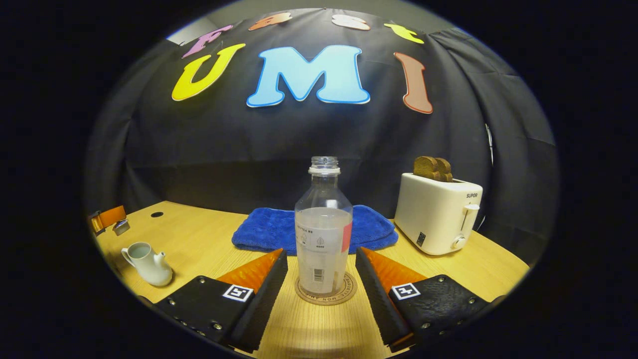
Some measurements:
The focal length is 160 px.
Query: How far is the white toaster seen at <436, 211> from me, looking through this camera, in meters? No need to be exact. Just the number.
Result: 0.22
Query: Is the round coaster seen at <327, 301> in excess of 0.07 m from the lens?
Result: Yep.
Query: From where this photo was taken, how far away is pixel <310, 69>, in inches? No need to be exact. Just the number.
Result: 14
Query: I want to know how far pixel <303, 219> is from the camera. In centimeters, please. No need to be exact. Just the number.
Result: 14
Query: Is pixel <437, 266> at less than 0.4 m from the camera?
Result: Yep.
